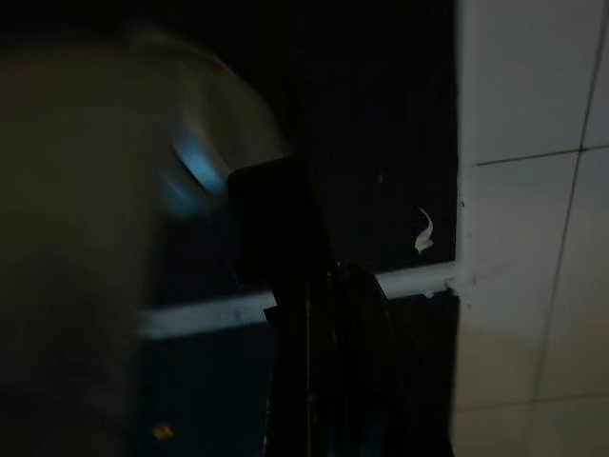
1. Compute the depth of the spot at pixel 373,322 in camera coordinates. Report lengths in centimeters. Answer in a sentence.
The depth at the spot at pixel 373,322 is 7.6cm.
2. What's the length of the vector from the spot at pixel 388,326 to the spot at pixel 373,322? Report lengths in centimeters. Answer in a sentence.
A straight line from the spot at pixel 388,326 to the spot at pixel 373,322 would be 0.3cm long.
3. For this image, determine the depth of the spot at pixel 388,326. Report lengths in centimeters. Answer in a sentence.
The spot at pixel 388,326 lies at roughly 7.7cm from the camera.
